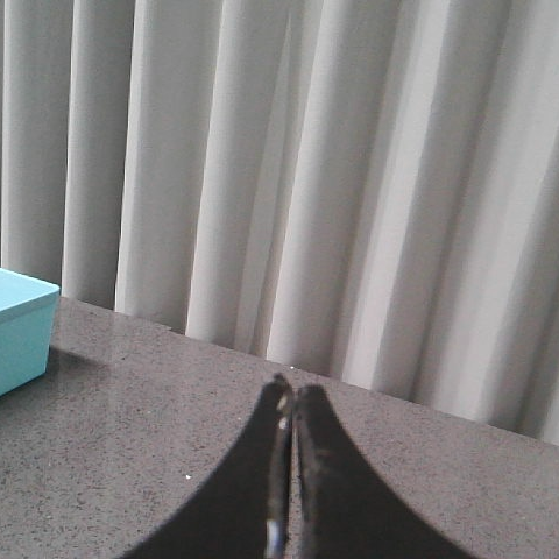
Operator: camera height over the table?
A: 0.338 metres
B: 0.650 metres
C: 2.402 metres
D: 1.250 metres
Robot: A: 0.338 metres
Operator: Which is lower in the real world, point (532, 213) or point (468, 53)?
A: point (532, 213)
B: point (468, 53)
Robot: A: point (532, 213)
